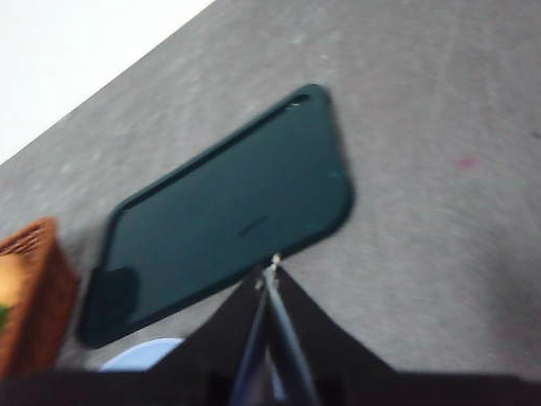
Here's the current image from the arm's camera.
I want to know how far the dark tray near (229, 211) is from the camera. Give it in m. Reply in plain English.
=> It's 0.377 m away.
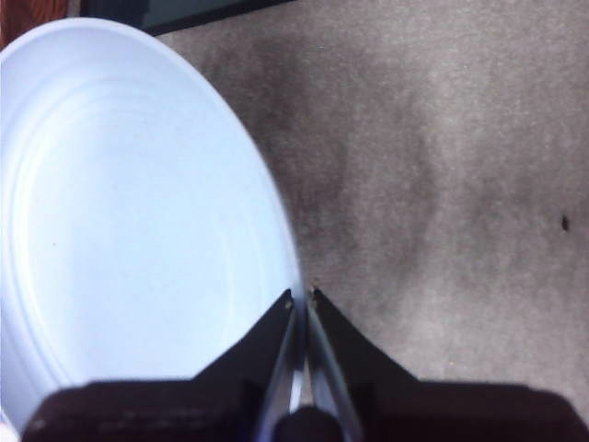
I want to know how far the blue plate near (130, 239) is from the camera. Give it in m. Reply in plain English.
=> It's 0.186 m away.
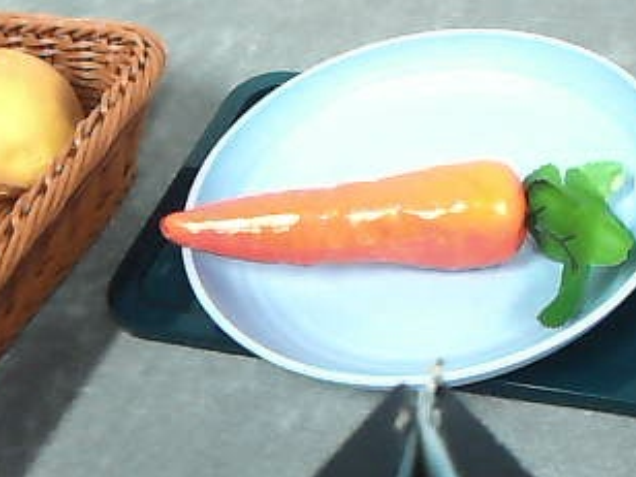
I want to know how far the red-orange carrot near (352, 215) is from the camera. Give it in m. Reply in plain English.
=> It's 0.345 m away.
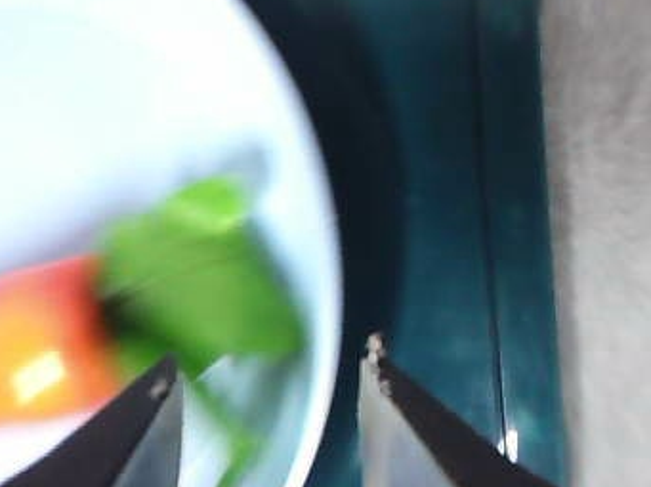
I want to know how far the spot at (348, 195) is from the camera. Give it in m. Reply in plain English.
=> It's 0.200 m away.
